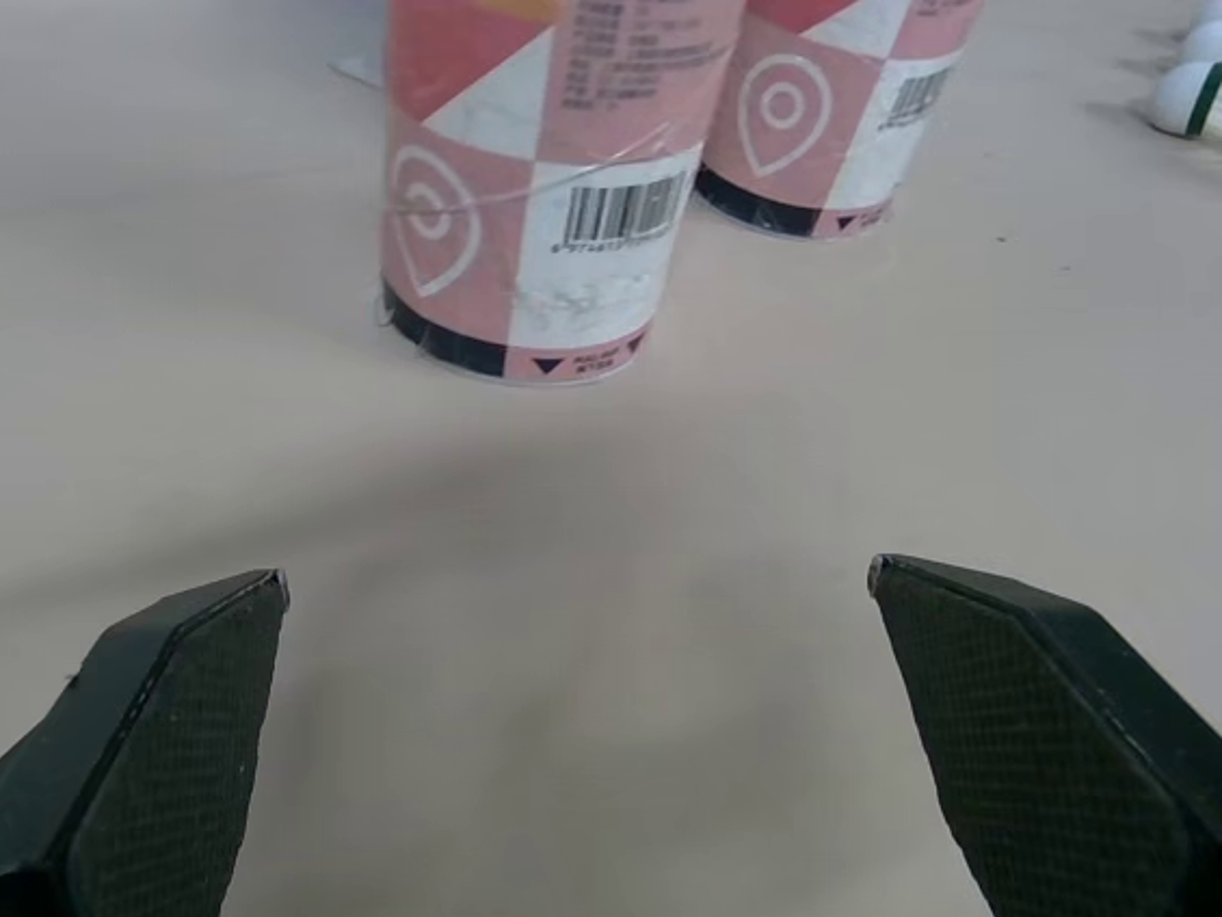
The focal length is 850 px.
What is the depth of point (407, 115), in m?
0.152
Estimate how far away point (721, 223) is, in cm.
23.0
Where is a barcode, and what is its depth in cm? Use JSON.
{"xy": [604, 215], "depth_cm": 15.5}
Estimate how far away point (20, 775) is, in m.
0.062
